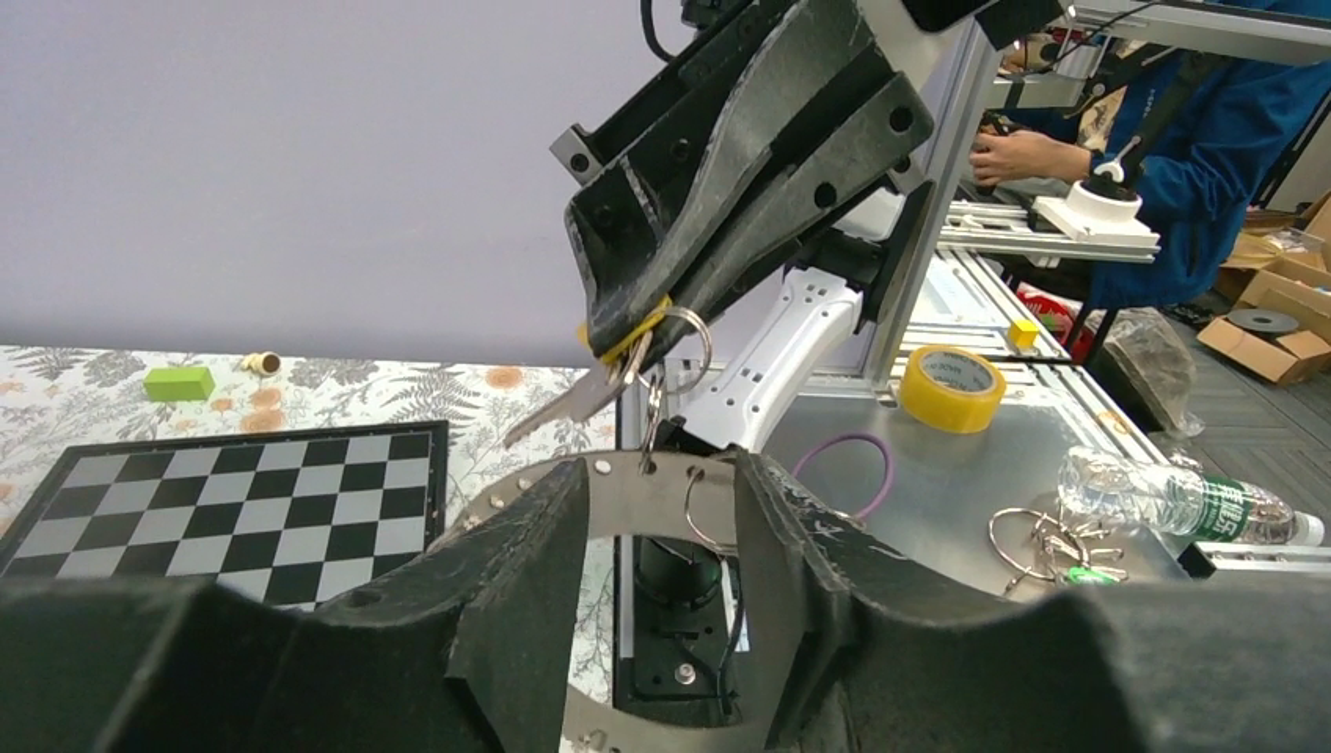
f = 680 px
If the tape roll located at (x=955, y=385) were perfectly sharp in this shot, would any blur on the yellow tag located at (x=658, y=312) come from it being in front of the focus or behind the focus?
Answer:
in front of the focus
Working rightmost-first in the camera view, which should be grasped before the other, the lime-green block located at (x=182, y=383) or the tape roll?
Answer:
the tape roll
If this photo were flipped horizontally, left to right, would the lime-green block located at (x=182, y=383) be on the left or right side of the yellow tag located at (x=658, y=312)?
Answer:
right
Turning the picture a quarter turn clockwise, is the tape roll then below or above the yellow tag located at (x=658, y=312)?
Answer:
below
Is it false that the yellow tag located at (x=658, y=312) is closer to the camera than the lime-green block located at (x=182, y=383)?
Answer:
no
